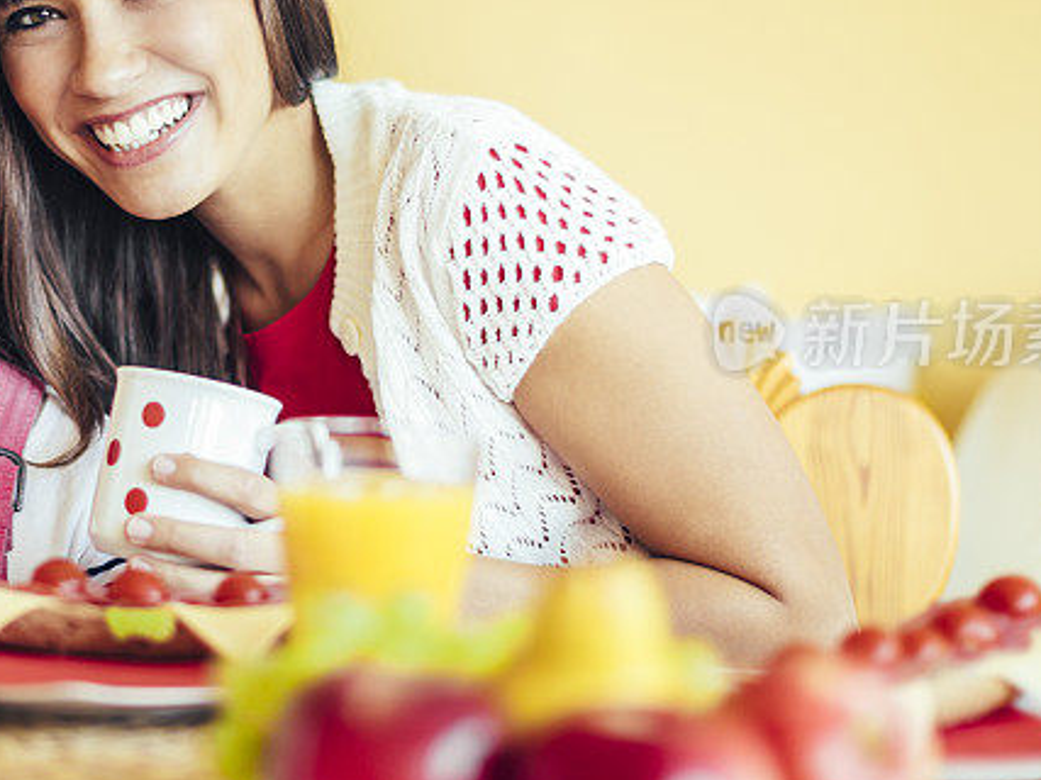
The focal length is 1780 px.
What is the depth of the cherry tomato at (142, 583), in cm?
99.7
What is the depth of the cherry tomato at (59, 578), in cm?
106.6
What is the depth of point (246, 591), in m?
1.028
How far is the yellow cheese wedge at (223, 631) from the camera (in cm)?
95.2
